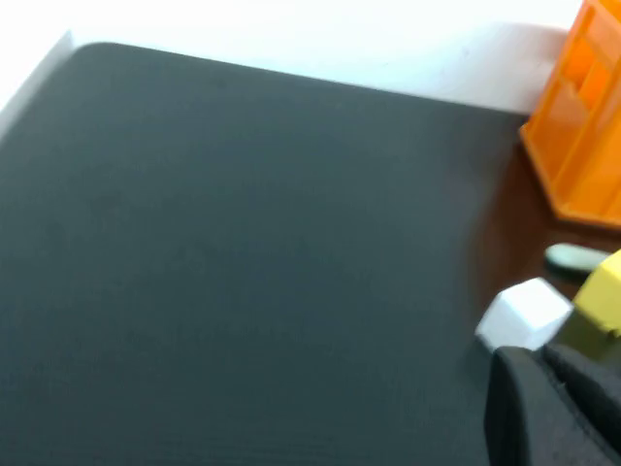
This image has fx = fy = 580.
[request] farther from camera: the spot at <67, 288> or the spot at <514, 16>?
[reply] The spot at <514, 16>.
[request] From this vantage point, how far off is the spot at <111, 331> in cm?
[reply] ~29.2 centimeters.
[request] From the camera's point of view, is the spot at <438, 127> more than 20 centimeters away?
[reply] Yes.
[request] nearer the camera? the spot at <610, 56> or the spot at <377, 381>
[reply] The spot at <377, 381>.
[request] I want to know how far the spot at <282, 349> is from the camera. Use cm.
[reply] ~30.4 centimeters.
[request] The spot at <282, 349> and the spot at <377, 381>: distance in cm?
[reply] ~5.1 centimeters.
